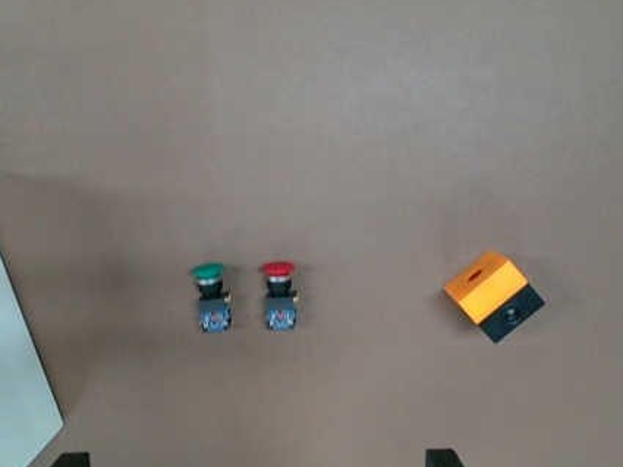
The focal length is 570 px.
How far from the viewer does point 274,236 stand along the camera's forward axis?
2.258 ft

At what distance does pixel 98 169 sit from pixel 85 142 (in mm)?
34

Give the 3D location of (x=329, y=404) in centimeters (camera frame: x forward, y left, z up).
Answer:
(71.7, -2.2, -21.9)

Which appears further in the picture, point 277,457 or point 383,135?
point 277,457

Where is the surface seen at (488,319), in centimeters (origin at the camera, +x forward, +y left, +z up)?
(62.3, -19.4, -9.5)

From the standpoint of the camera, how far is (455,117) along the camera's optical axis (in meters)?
0.668

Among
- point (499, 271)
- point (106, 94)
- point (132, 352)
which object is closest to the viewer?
point (499, 271)

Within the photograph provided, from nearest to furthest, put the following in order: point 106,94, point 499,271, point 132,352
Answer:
point 499,271
point 106,94
point 132,352

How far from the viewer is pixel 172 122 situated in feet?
2.198

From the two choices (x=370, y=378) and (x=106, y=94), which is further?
(x=370, y=378)

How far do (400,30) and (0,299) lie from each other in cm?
56.5

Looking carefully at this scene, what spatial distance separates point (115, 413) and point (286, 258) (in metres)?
0.304

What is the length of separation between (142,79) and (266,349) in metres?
0.357

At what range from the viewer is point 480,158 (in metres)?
0.675

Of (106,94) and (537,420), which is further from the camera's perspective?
(537,420)

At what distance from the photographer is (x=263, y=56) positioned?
65.9cm

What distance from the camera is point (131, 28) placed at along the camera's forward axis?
2.149 feet

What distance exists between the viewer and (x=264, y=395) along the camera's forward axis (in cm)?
71.6

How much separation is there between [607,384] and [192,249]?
0.546 m

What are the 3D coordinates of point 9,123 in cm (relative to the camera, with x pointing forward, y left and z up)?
(67.0, 36.2, 13.2)

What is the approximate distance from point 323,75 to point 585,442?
1.864ft

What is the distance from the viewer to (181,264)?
0.693 m

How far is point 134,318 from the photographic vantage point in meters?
0.702
